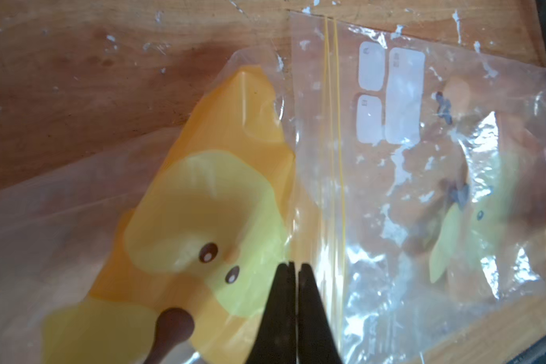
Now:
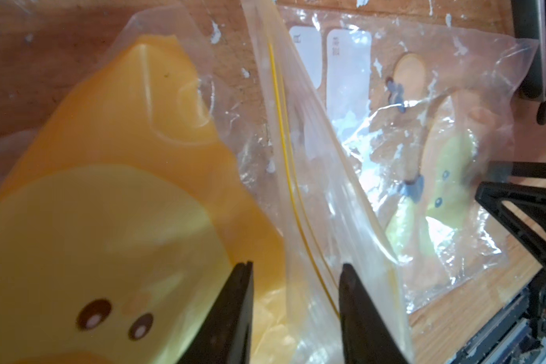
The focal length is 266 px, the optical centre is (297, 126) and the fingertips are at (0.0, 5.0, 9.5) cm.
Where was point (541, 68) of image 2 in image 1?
out of view
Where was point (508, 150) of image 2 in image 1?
out of view
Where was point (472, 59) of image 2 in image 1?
[514, 86]
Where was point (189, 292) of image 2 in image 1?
[260, 257]
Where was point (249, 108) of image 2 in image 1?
[301, 120]
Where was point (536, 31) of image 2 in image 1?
out of view
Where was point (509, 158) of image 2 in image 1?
out of view
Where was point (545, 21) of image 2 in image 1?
out of view
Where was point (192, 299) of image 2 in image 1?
[261, 265]
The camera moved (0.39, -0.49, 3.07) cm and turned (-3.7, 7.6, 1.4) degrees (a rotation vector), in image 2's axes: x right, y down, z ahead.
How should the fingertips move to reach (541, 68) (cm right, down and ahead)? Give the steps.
In image 1: out of view, so can't triangulate
Estimated depth: about 19.7 cm
Right of the camera: about 18.2 cm
Down from the camera: about -4.1 cm
Offset = (right, down, depth) - fingertips = (18.2, -4.1, 19.7) - (0.0, 5.0, 9.5) = (18.2, -9.1, 10.2) cm
Between the fingers? no
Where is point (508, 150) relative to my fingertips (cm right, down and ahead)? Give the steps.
In image 1: out of view, so can't triangulate
Estimated depth: about 22.5 cm
Right of the camera = (x - centre x) * depth / focal length = (508 - 297) * 22.5 / 266 = 17.8 cm
Down from the camera = (y - centre y) * depth / focal length = (150 - 126) * 22.5 / 266 = 2.0 cm
Offset = (right, down, depth) - fingertips = (17.8, 2.0, 22.5) - (0.0, 5.0, 9.5) = (17.8, -3.0, 13.0) cm
Between the fingers? no
